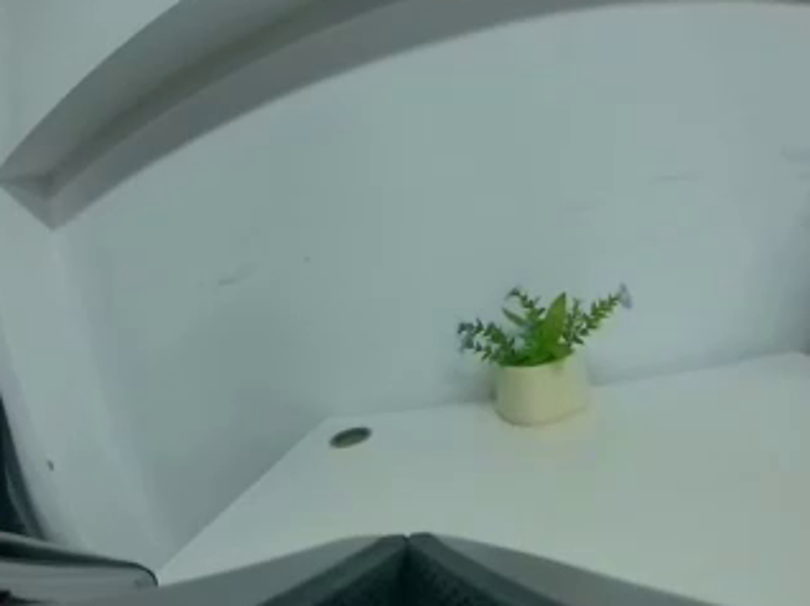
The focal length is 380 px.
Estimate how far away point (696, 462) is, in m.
0.311
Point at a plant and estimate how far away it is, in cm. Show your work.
Pixel: (541, 332)
Opposite edges: (459, 328), (599, 325)
Apparent span = √((599 − 459)² + (328 − 325)²) = 140 px
Physical span ≈ 19.2 cm
Distance = focal length × physical span ÷ apparent span = 380 × 19.2 ÷ 140 = 52.1 cm
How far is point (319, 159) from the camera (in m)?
0.602
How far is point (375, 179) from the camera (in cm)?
58.7
